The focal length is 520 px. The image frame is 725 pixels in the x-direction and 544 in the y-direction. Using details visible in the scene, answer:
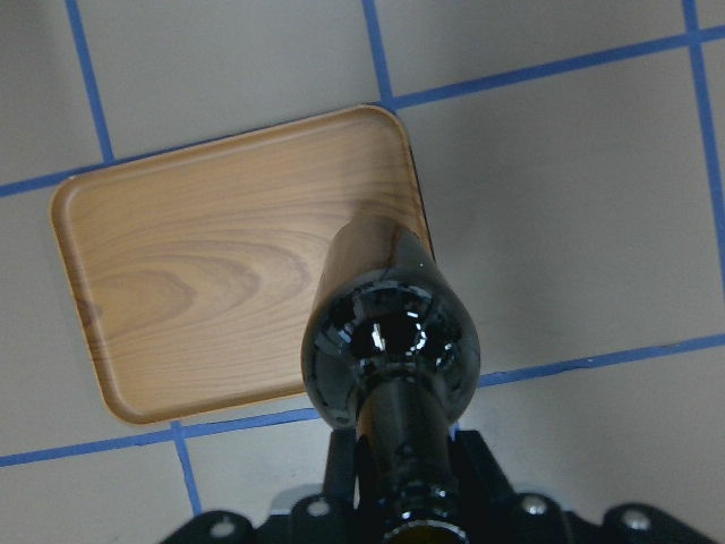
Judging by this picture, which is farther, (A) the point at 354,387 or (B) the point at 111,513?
(B) the point at 111,513

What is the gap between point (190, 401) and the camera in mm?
467

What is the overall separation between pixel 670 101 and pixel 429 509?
41.8 centimetres

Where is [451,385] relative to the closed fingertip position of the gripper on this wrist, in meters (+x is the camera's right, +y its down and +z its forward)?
(0.019, -0.016, 0.031)

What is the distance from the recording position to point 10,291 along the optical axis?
467 mm

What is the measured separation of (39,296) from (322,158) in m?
0.282

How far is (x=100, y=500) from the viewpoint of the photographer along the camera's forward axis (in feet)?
1.596

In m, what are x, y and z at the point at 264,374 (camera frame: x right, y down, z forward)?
(-0.090, 0.091, 0.459)

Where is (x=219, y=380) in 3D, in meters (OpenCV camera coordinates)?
(-0.131, 0.096, 0.462)

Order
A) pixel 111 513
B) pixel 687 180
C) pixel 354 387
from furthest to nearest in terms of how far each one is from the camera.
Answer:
pixel 111 513, pixel 687 180, pixel 354 387

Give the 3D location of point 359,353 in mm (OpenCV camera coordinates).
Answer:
(-3, 29, 187)

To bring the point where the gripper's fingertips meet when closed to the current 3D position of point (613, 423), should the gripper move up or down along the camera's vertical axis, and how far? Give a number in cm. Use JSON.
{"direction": "down", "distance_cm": 7.2}

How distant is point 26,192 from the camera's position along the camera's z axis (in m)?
0.455

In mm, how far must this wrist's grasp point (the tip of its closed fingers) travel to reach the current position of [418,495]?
42

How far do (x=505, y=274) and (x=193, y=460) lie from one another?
0.324 metres

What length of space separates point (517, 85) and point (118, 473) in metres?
0.488

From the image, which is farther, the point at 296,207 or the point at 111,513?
the point at 111,513

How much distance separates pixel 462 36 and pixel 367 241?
0.776 feet

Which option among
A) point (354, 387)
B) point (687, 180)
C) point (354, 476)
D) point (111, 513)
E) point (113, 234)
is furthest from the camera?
point (111, 513)

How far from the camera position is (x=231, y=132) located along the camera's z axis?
438 millimetres

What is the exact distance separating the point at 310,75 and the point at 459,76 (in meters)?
0.120

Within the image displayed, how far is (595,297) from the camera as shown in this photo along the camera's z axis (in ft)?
1.430

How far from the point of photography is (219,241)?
0.447 metres

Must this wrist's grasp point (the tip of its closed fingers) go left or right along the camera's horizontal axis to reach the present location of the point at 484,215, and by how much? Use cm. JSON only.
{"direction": "right", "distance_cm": 8.5}

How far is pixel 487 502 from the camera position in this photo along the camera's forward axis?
121 mm

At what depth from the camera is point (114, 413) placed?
18.33 inches

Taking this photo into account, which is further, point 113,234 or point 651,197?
point 113,234
